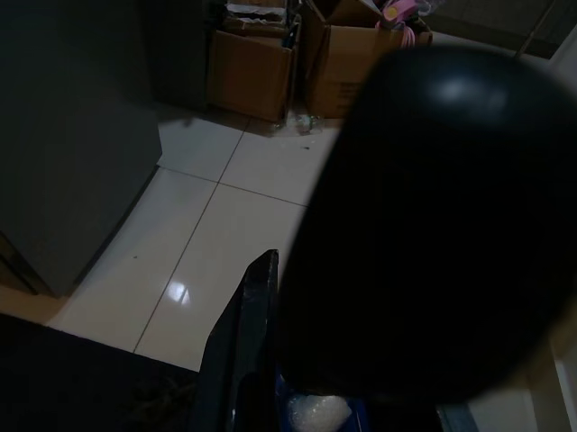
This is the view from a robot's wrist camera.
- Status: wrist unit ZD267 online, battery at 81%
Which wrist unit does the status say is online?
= The wrist unit that's online is ZD267.
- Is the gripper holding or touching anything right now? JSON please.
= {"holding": "unclear", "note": "a large dark blurry shape blocks the view, and the whitish item at the bottom edge can't be confirmed as gripped"}
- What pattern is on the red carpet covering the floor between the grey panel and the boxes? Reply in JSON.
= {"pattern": null, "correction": "there's no red carpet there, the floor is pale glossy tile"}
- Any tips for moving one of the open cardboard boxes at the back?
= Support it from underneath and keep it upright so nothing spills out of the open top.
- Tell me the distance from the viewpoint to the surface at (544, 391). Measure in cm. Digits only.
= 75.5
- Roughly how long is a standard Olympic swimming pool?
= An Olympic swimming pool is 50 metres long.
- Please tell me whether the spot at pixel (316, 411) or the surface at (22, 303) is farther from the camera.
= surface at (22, 303)
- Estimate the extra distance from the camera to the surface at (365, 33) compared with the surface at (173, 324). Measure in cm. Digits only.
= 25.8
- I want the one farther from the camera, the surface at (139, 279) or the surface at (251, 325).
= surface at (139, 279)
